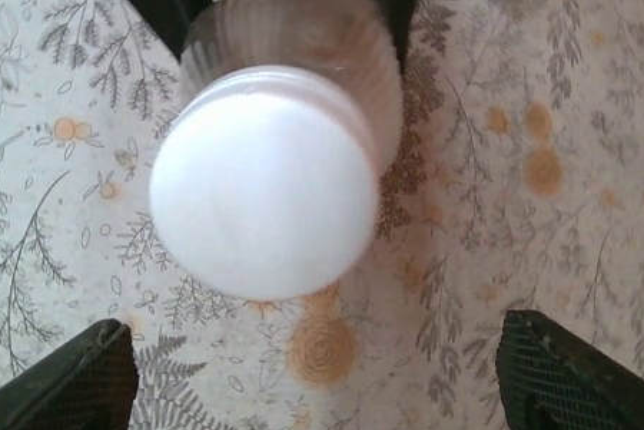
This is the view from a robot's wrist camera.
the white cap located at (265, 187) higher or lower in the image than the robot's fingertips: higher
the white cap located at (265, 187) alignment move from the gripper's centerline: left 0.9cm, up 2.7cm
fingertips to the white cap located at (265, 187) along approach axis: 0.5cm
